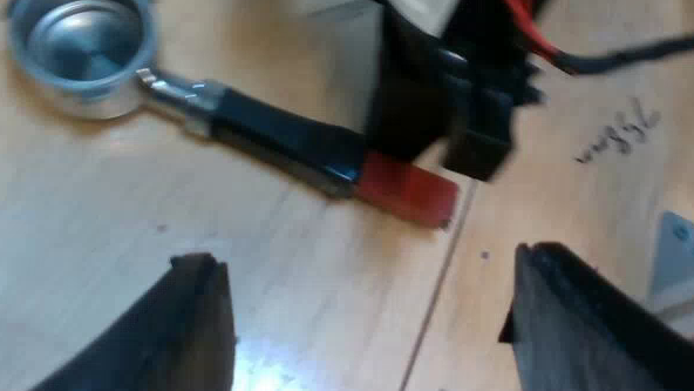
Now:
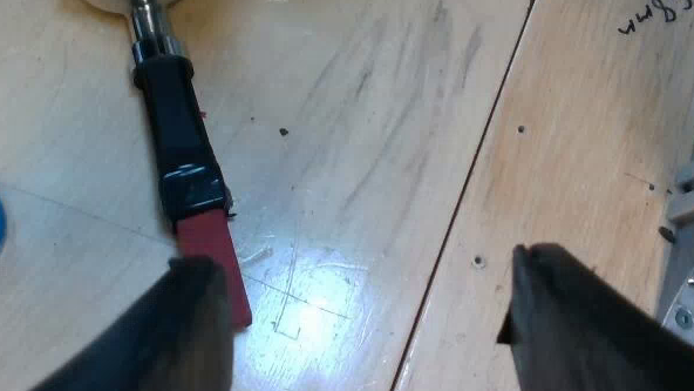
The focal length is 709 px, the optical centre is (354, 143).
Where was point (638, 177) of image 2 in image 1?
hidden
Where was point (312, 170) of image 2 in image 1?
[273, 293]
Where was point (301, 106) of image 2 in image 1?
[264, 224]
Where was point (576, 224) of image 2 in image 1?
hidden
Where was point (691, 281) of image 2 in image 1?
out of view
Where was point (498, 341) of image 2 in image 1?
out of view
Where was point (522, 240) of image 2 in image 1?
[486, 372]
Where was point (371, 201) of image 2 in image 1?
[332, 327]
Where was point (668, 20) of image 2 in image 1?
[623, 151]
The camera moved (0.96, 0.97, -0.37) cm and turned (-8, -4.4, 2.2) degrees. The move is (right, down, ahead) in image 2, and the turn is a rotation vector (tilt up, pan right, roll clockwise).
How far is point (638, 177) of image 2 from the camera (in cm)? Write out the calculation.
Same point in image 1: hidden, so can't triangulate
Depth ≈ 34.9 cm
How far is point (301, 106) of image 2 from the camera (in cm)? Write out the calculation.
Same point in image 1: (264, 224)
Lens distortion: small
With the camera's turn undone = (264, 224) rotated by (8, 4.4, -2.2) degrees = (321, 127)
Disparity in y = 127 − 106 = 21 px
Pixels from centre = 127 − 143 = -16 px
Depth = (focal length × move down − pixels from centre × move ahead) / disparity = (709 × 0.97 − (-16) × (-0.37)) / 21 = (687.73 − 5.92) / 21 = 681.81 / 21 = 32.5 cm
